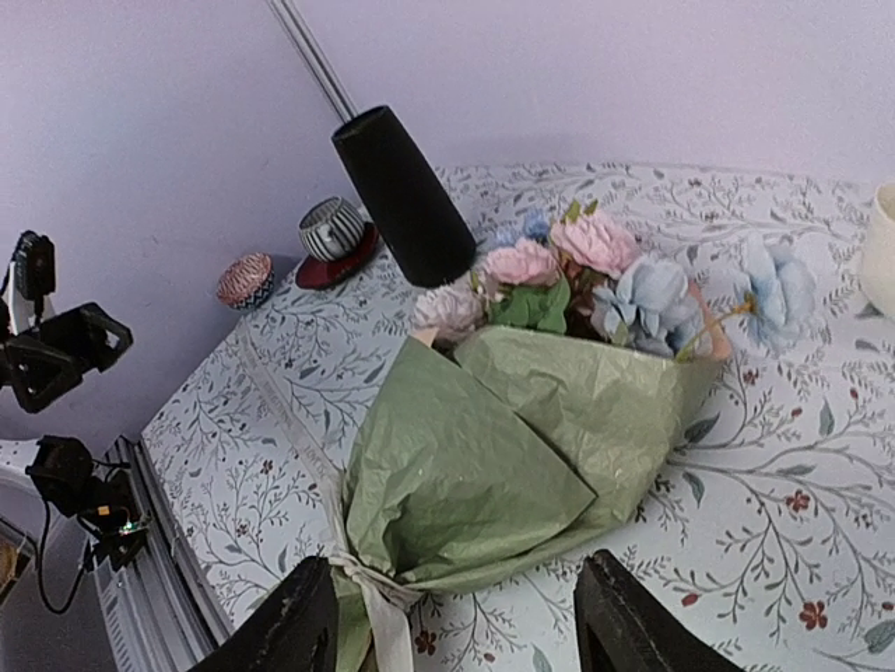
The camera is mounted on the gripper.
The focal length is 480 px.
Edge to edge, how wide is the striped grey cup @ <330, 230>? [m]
0.099 meters.
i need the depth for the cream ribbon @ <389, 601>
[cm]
26.4 centimeters.
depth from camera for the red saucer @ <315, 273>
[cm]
72.9 centimeters.
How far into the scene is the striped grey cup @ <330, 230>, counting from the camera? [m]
0.674 meters.
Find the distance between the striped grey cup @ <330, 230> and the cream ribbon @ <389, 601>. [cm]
53.7 centimeters.
